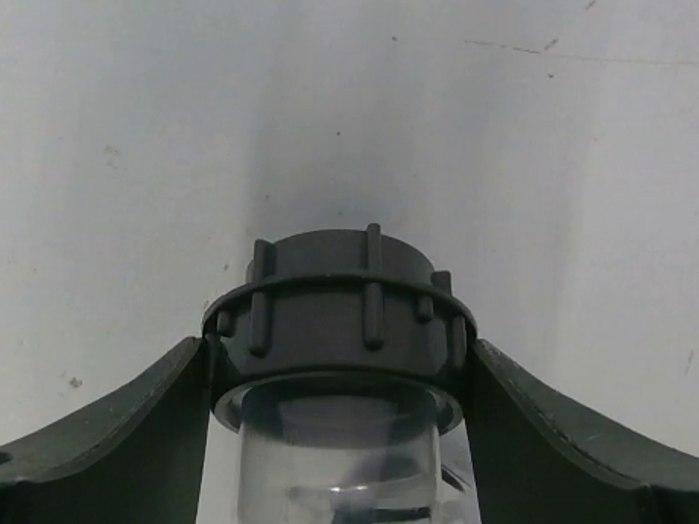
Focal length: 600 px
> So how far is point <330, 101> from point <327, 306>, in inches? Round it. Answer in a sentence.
They're about 4 in apart.
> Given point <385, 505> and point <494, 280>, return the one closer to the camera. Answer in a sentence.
Point <385, 505> is closer to the camera.
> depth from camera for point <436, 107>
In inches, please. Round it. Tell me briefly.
Roughly 9 in from the viewpoint.
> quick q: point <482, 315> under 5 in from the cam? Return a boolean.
false
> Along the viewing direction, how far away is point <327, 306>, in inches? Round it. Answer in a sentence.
It's roughly 5 in from the lens.
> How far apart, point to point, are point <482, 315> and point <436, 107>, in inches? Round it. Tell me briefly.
Around 3 in.
